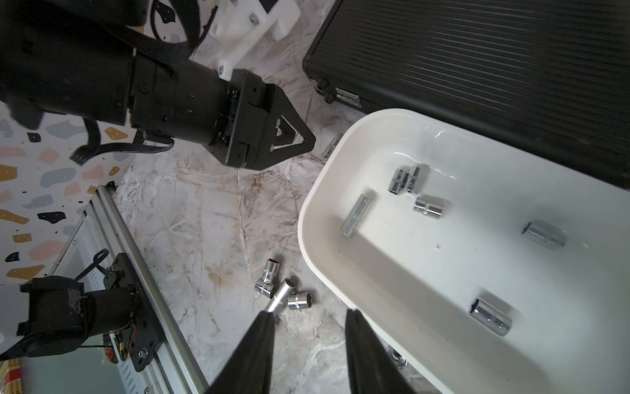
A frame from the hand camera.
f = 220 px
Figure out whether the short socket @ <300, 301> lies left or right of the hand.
left
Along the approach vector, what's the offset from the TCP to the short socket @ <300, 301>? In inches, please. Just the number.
4.6
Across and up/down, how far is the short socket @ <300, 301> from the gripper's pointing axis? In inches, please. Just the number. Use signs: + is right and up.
(-0.5, -5.2)
